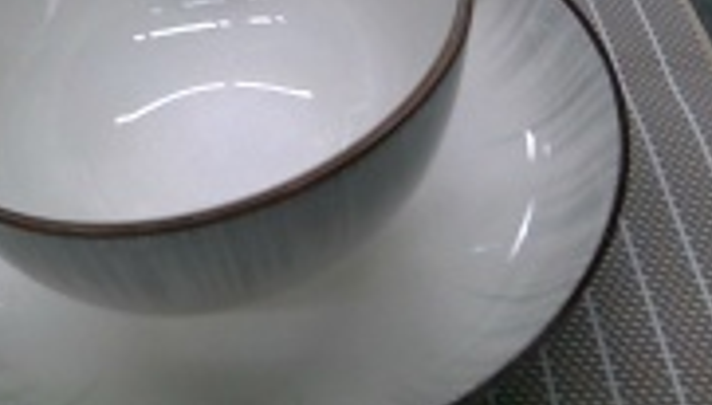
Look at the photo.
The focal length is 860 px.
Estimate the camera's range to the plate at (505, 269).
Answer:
approx. 19.9 cm
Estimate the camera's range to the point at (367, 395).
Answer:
approx. 17.9 cm
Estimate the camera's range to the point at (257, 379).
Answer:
approx. 19.1 cm
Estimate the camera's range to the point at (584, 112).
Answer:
approx. 20.8 cm
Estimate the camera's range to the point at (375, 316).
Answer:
approx. 20.0 cm
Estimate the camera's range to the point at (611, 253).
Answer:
approx. 21.4 cm
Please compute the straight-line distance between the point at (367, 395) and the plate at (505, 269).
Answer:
approx. 4.4 cm
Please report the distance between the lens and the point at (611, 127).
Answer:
approx. 19.8 cm
